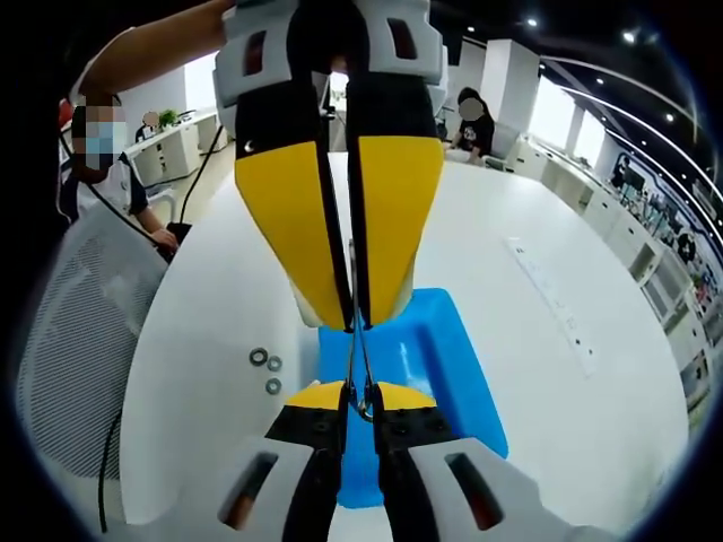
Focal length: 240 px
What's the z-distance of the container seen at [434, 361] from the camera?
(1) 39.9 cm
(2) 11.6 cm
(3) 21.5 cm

3

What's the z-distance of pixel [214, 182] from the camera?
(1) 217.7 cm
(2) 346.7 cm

1

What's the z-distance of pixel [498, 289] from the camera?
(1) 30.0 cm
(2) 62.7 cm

1

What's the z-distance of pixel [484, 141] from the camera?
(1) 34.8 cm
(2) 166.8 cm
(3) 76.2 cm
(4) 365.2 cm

2

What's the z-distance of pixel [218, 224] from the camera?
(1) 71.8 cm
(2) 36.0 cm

2

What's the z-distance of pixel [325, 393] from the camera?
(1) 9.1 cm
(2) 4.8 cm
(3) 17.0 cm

1

